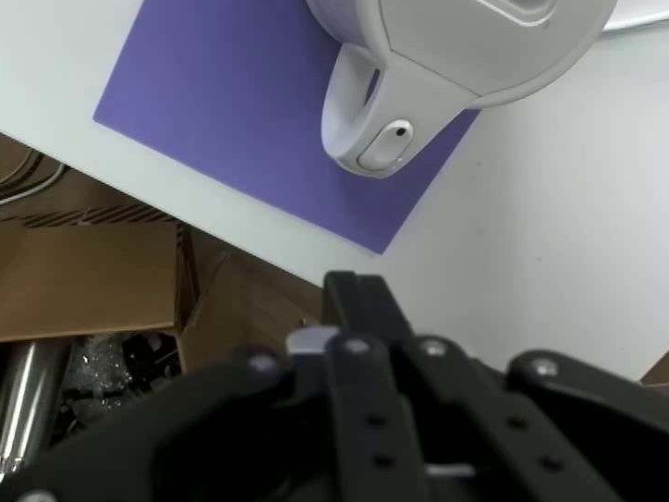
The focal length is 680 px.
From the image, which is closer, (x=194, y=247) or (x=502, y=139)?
(x=502, y=139)

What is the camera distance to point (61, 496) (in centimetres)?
8.3

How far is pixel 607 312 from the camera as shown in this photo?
63.9cm

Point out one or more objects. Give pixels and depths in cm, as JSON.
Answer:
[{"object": "oval switch", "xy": [382, 146], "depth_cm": 35.2}, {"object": "kettle", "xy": [495, 48], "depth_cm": 32.9}, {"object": "open cardboard box", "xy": [55, 287], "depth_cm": 90.3}]

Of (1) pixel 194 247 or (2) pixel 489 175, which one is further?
(1) pixel 194 247

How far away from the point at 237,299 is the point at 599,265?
899mm

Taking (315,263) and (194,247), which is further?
(194,247)

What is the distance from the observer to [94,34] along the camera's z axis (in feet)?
1.500

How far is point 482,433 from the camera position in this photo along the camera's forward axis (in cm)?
10.0

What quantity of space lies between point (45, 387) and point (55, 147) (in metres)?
0.501

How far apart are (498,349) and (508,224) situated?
0.125m

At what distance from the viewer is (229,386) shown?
0.362 ft

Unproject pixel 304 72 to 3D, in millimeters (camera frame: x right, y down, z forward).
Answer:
(-23, -131, 496)

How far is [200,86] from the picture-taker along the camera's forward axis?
48.7 cm

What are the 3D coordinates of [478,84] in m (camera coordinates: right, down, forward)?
(0.067, -0.080, 0.338)

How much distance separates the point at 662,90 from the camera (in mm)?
553

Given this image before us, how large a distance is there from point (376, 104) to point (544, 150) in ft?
0.859

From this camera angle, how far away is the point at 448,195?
1.841 ft
